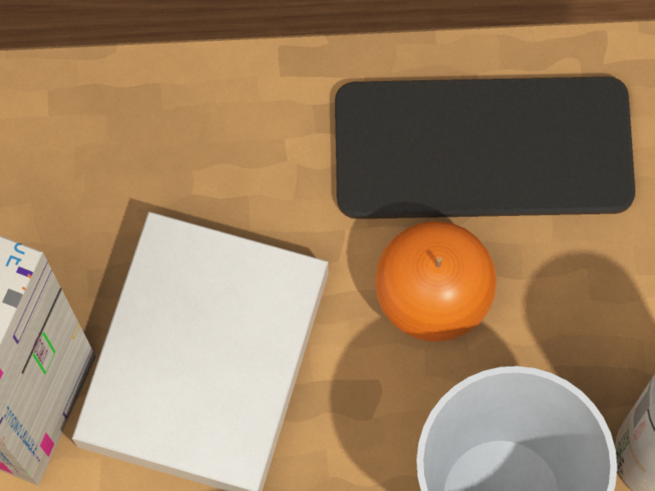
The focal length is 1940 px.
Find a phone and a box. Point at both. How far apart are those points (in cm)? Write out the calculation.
Phone: pixel (484, 147), depth ≈ 101.6 cm
Box: pixel (201, 355), depth ≈ 96.7 cm
Offset in the image plane ≈ 17.9 cm
Depth offset = 101.6 − 96.7 = 4.9 cm
Distance = √(offset in the image plane² + depth offset²) = √(17.9² + 4.9²) = 18.6 cm
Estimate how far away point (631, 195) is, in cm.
100.8
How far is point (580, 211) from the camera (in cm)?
100.7
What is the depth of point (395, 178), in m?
1.01
